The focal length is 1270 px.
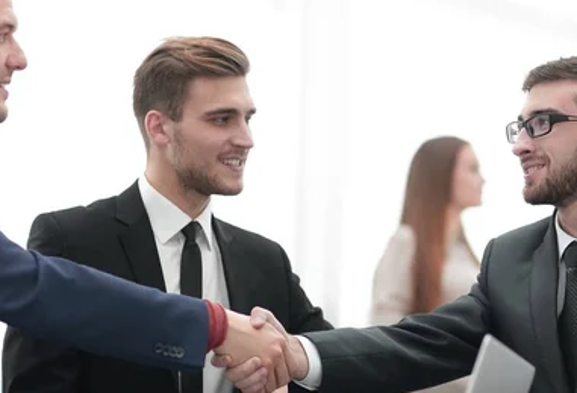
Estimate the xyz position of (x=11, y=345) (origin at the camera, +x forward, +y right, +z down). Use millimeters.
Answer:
(2778, -607, 325)

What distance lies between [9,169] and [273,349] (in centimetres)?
188

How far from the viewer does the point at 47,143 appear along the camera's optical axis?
4.42 metres

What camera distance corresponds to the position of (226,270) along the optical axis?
122 inches

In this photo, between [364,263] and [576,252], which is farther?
[364,263]

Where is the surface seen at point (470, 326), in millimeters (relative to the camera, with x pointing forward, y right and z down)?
(3052, 437, 313)

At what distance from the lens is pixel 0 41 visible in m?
2.48

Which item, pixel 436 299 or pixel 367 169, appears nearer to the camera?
pixel 436 299

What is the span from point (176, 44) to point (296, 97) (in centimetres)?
193

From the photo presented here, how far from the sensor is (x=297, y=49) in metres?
5.32

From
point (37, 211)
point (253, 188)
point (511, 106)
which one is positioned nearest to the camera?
point (37, 211)

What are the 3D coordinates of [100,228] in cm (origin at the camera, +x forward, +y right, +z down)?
(297, -44, 7)

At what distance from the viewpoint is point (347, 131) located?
17.8ft

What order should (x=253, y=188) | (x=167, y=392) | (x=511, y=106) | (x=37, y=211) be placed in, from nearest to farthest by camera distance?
(x=167, y=392)
(x=37, y=211)
(x=253, y=188)
(x=511, y=106)

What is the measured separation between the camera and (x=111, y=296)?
2.29 m

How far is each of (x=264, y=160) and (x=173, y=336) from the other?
2917mm

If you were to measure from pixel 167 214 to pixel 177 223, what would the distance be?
0.03 meters

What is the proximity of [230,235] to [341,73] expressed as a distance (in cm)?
230

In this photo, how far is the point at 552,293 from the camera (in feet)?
9.43

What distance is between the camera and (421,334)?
3049 mm

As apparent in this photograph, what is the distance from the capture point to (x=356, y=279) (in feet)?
18.1

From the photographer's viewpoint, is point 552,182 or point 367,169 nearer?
point 552,182

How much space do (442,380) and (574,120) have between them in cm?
71
